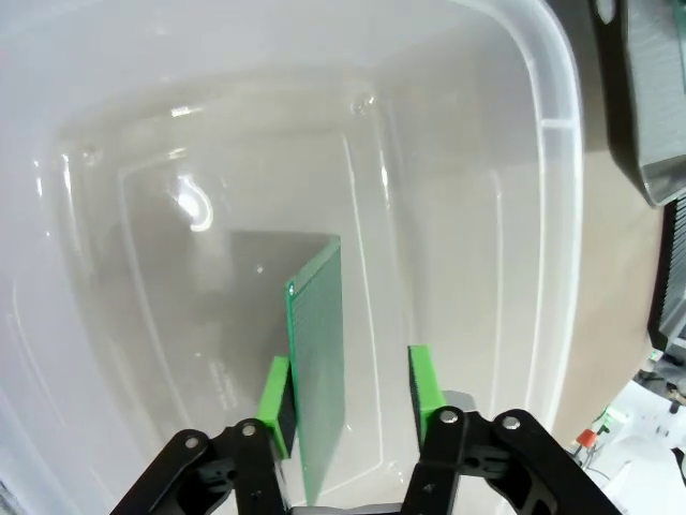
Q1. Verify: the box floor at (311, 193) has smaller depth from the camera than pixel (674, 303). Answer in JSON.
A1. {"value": true}

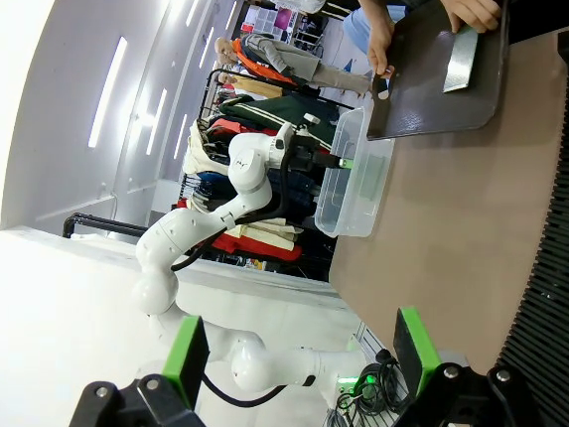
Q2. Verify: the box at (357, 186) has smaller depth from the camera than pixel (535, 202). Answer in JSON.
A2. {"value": false}

